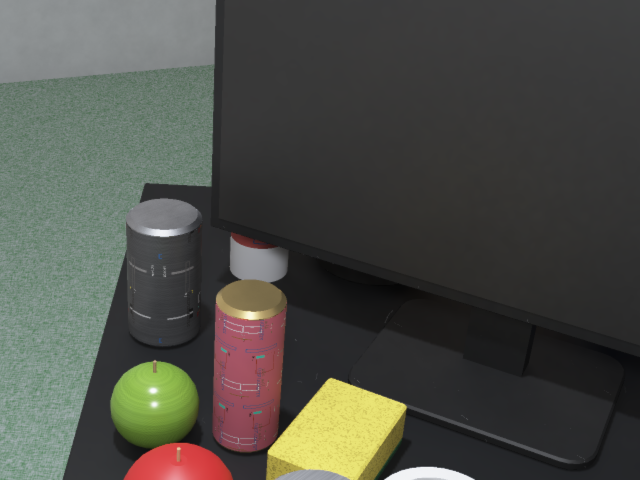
Input: Is the can near 164,272 more distant from the camera than 200 centimeters? Reply YES or NO.
Output: NO
Input: How far does the point at 89,256 lie from the point of view of this shot? (Unit: centimeters) Use a full sentence.
Output: The point at 89,256 has a depth from the camera of 241.0 centimeters.
Input: What's farther from the viewpoint: the point at 327,224 or the point at 177,58? Use a full sentence.
Output: When the point at 327,224 and the point at 177,58 are compared by camera distance, the farther is the point at 177,58.
Input: Estimate the camera's range to the point at 265,290. (Unit: centimeters) Use a full sentence.
Output: The point at 265,290 has a depth from the camera of 76.6 centimeters.
Input: I want to know how far the point at 597,318 is from the camera. (Unit: centimeters) Tell me briefly.
Output: The point at 597,318 is at a depth of 83.5 centimeters.
Input: What is the direct line distance between the point at 327,224 and the can near 164,272? (Unit: centimeters) Use a full sentence.
Output: The actual distance between the point at 327,224 and the can near 164,272 is close to 15.2 centimeters.
